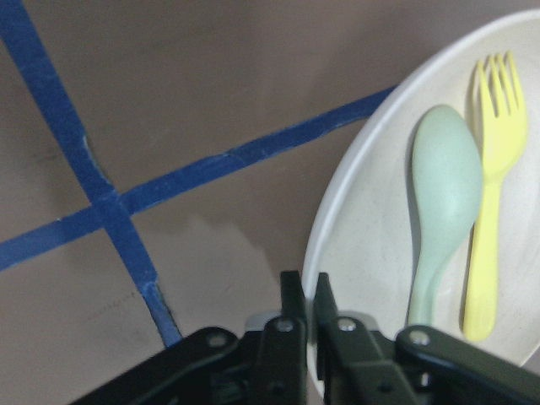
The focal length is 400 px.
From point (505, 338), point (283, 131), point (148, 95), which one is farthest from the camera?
point (505, 338)

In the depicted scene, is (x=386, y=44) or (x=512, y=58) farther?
(x=386, y=44)

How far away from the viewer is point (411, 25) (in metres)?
0.179

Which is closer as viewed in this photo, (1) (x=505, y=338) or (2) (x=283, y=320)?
(2) (x=283, y=320)

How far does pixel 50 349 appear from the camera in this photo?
0.161 m

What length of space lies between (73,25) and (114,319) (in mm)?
115

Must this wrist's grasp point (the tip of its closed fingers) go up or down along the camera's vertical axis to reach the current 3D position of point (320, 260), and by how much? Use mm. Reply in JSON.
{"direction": "up", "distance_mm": 18}

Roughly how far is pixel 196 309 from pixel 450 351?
117 mm

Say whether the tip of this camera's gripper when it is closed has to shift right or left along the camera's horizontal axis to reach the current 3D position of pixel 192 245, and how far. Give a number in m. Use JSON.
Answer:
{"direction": "left", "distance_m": 0.048}

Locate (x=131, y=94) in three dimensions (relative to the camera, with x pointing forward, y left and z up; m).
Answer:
(0.141, 0.052, 0.038)

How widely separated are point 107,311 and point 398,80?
6.54 inches

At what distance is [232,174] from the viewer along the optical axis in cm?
16.7

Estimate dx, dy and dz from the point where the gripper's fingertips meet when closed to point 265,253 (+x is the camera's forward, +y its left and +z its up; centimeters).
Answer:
(2.9, 1.7, 1.4)

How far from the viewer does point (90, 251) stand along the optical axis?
0.505 ft

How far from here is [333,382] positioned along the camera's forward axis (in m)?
0.105

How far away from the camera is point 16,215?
0.455ft

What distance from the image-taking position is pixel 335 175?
0.141m

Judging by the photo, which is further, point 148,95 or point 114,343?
point 114,343

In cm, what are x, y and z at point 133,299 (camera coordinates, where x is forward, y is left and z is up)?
(16.8, 6.1, -4.2)

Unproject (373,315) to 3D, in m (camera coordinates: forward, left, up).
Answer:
(0.183, -0.045, -0.053)

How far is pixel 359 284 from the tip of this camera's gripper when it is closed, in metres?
0.028

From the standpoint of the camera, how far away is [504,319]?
0.225m

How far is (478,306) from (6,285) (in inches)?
8.46

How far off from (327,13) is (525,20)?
0.072 m

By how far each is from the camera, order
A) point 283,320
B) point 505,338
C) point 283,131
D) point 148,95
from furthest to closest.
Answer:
1. point 505,338
2. point 283,131
3. point 148,95
4. point 283,320

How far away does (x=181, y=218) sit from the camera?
165 millimetres

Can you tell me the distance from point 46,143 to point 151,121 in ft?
0.117
